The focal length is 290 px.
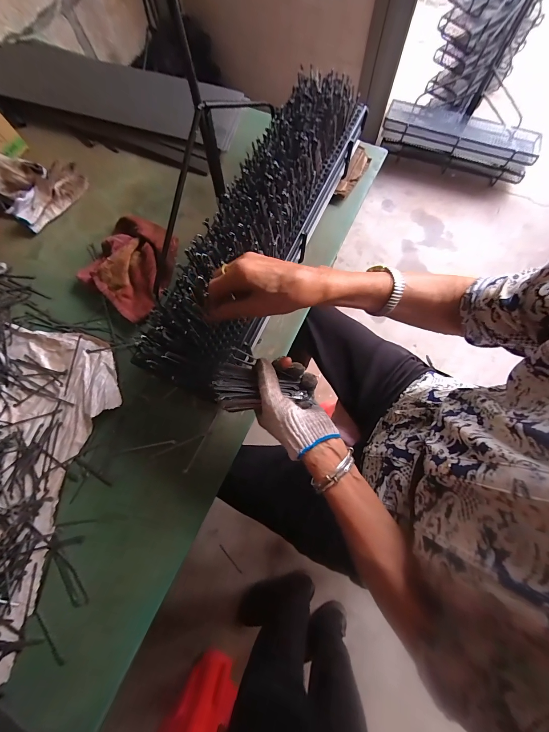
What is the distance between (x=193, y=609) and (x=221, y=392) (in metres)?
0.81

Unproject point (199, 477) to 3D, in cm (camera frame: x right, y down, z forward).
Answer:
(-11.7, 17.5, 45.8)

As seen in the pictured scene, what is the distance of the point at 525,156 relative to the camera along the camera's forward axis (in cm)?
119.4

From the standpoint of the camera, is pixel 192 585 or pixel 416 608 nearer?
pixel 416 608

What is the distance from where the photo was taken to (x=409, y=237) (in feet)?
4.29

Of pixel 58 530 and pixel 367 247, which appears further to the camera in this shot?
pixel 367 247

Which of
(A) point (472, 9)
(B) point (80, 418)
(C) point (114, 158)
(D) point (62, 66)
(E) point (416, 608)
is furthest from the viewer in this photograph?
(A) point (472, 9)

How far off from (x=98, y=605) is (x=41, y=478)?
0.21 metres

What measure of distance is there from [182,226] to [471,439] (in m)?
0.60

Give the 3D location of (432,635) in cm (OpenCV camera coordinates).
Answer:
(14.3, 24.4, 26.4)

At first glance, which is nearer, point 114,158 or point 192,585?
point 114,158

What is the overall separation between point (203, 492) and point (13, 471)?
31.0 centimetres

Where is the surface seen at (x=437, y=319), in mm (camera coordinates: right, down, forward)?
(214, -61, 383)

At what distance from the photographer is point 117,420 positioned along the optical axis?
49.5 cm

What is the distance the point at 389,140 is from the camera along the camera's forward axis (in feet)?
4.38

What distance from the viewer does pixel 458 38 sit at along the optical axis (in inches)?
47.66

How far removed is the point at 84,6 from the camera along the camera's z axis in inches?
35.99

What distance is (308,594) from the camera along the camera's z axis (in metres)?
0.85

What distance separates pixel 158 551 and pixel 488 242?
163.6 cm

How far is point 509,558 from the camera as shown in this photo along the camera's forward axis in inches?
7.49

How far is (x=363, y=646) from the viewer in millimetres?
885

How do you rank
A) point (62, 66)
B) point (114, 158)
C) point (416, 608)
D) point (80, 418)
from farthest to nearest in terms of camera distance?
1. point (62, 66)
2. point (114, 158)
3. point (80, 418)
4. point (416, 608)

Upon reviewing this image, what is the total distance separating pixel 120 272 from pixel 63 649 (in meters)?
0.57
